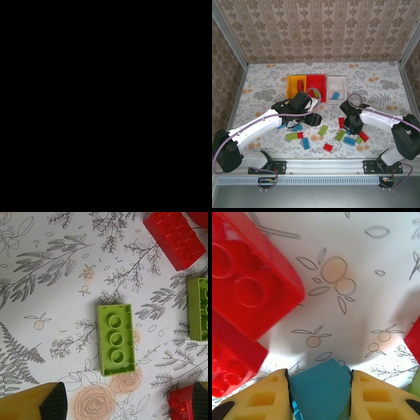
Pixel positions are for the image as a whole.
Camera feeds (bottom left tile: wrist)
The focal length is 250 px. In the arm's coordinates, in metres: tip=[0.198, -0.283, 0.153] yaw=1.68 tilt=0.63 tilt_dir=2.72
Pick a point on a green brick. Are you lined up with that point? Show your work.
Green brick: pixel (115, 339)
Going straight down, the gripper lands at: (75, 354)
Gap right in the image ≈ 0.036 m
Gap up in the image ≈ 0.012 m
Image right, in the arm's axes = (cos(yaw), sin(yaw)) = (cos(1.68), sin(1.68)) = (-0.109, 0.994)
Image up, in the arm's axes = (-sin(yaw), cos(yaw)) = (-0.994, -0.109)
Move = gap right · image right + gap up · image up = 0.036 · (-0.109, 0.994) + 0.012 · (-0.994, -0.109) = (-0.016, 0.034) m
Target = tip + move = (0.198, -0.283) + (-0.016, 0.034) = (0.182, -0.249) m
Distance to move = √((-0.016)² + 0.034²) = 0.038 m
Lined up (within 0.02 m)? 0.038 ≥ 0.02, so no
